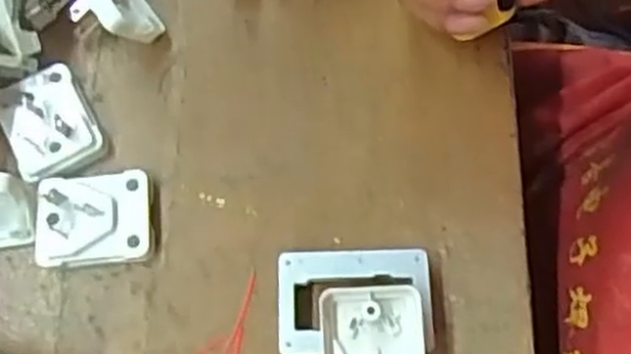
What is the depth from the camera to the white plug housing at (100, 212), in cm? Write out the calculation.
Opposite edges: (35, 218), (151, 218)
Actual size parallel to the image plane ≈ 4.9 cm
Size in the image = 151 − 35 = 116 px
Focal length ≈ 770 px
Depth = focal length × actual size ÷ size in the image = 770 × 4.9 ÷ 116 = 32.5 cm
